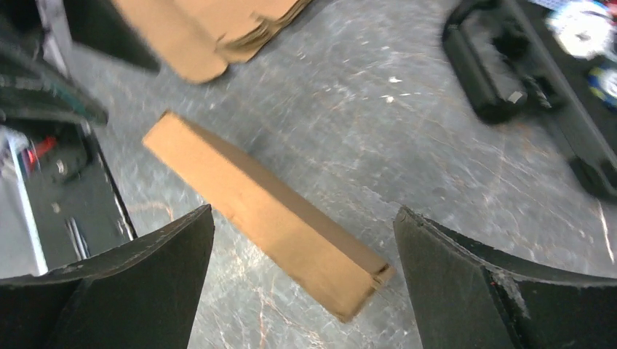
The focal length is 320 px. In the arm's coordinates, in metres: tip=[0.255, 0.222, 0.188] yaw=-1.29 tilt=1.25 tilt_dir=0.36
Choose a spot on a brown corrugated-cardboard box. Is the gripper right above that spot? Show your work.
Brown corrugated-cardboard box: pixel (330, 263)
Spot straight below the gripper: (322, 229)
Error right in the picture ≈ 0.005 m
Error up in the picture ≈ -0.021 m
Picture right, in the arm's axes = (cos(yaw), sin(yaw)) = (cos(-1.29), sin(-1.29)) = (0.277, -0.961)
Picture up, in the arm's axes = (-sin(yaw), cos(yaw)) = (0.961, 0.277)
Move = error right * picture right + error up * picture up = 0.005 * (0.277, -0.961) + (-0.021) * (0.961, 0.277) = (-0.019, -0.011) m
Goal = tip + move = (0.255, 0.222) + (-0.019, -0.011) = (0.236, 0.211) m
Distance to move = sqrt((-0.019)^2 + (-0.011)^2) = 0.022 m
Lined up (within 0.02 m)? 0.022 >= 0.02, so no
